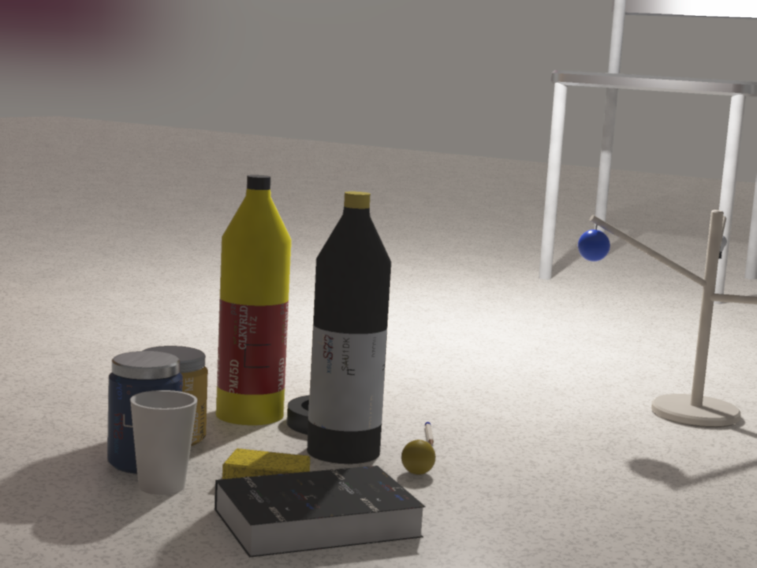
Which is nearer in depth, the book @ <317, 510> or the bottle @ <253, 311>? book
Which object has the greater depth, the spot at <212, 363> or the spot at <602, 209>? spot at <602, 209>
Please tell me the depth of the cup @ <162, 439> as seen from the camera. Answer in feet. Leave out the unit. 4.1
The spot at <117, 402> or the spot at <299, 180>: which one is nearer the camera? spot at <117, 402>
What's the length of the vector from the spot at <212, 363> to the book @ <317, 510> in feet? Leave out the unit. 2.2
